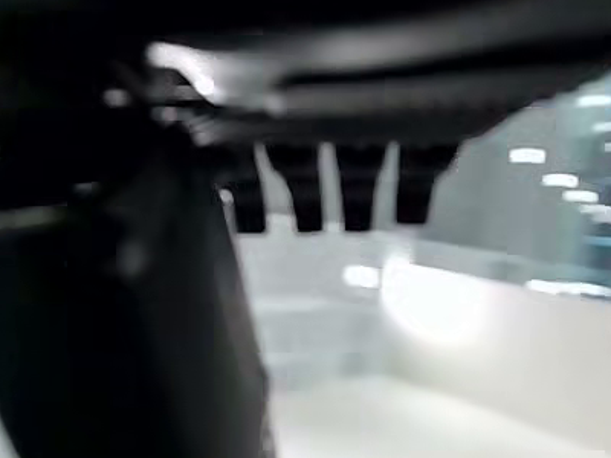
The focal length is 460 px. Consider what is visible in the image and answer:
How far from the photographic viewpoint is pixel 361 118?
2.69 inches

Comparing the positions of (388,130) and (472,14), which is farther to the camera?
(388,130)

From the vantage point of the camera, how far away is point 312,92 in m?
0.063

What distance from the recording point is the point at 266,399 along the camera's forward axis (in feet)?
0.308

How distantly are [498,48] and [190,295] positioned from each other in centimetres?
5.4

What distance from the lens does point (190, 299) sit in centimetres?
7.2

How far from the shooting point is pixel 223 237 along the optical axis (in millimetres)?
81

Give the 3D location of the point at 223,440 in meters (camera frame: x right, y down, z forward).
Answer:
(-0.013, 0.035, 0.077)

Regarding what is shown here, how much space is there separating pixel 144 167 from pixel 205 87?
13mm

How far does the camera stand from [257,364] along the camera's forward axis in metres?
0.090

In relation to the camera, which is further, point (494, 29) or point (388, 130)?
point (388, 130)

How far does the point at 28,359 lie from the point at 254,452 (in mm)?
42

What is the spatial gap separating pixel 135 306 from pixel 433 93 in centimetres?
4.8

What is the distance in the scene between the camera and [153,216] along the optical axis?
6.5 centimetres

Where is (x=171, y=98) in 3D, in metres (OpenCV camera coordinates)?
(-0.017, -0.017, 0.064)

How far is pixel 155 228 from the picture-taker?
6.5 centimetres

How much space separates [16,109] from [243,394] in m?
0.054

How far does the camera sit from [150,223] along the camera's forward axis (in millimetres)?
64

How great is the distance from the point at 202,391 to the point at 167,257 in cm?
2.2

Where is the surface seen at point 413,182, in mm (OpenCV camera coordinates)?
(28, -12, 118)
